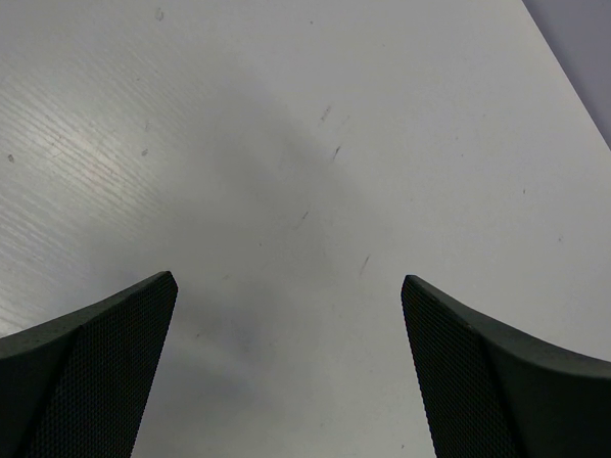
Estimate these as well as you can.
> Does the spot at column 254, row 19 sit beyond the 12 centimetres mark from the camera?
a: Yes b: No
a
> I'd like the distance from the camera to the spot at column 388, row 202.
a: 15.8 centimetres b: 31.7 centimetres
b
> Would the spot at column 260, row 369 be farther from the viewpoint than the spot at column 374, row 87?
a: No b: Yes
a
